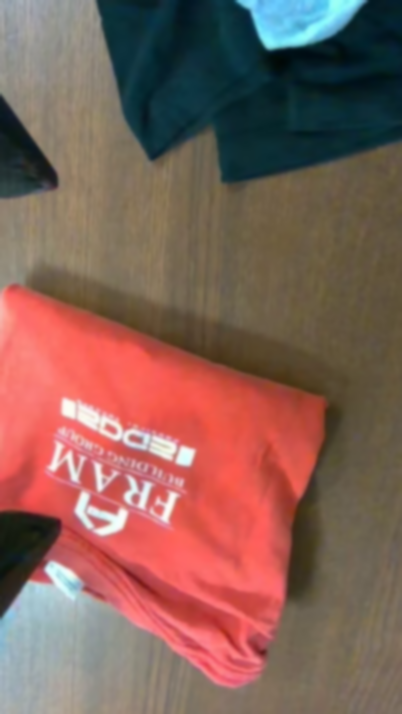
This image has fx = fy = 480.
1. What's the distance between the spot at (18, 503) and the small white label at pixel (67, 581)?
6.9 cm
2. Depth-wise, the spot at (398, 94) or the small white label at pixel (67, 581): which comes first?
The spot at (398, 94)
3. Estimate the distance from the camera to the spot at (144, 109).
28.6 cm
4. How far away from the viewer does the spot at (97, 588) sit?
36.2 cm
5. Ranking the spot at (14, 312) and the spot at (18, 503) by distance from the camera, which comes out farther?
The spot at (18, 503)
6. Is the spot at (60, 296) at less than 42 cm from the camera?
Yep
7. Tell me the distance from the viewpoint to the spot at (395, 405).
31.7 cm
